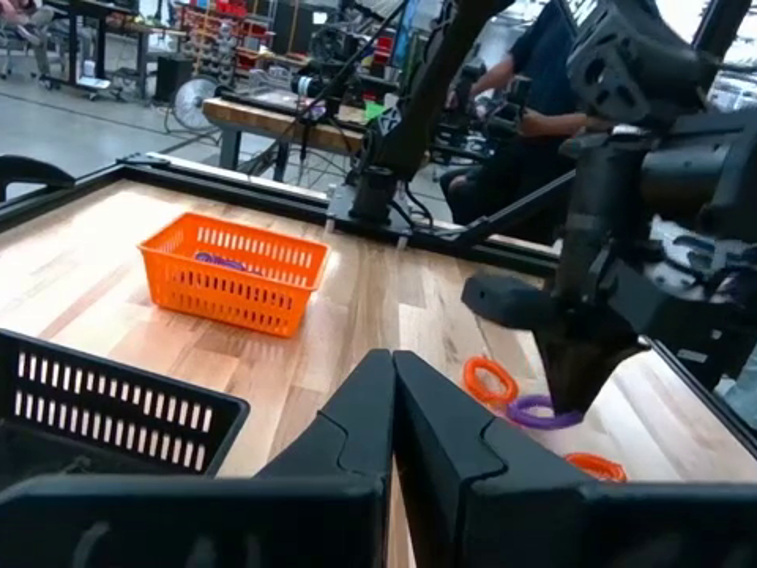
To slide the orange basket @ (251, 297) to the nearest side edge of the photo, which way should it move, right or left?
left
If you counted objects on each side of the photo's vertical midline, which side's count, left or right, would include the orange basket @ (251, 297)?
left
